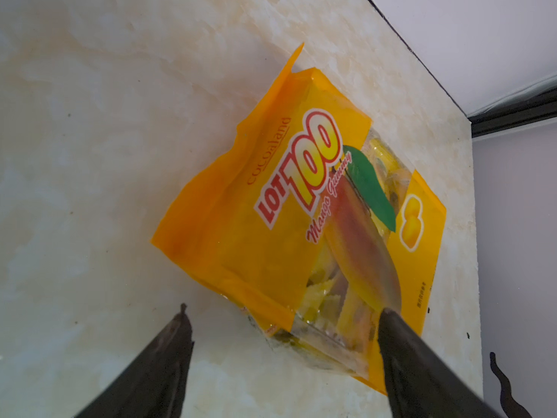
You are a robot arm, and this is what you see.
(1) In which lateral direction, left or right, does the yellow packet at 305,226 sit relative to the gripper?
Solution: right
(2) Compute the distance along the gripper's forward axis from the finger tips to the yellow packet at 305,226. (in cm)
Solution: 4.1
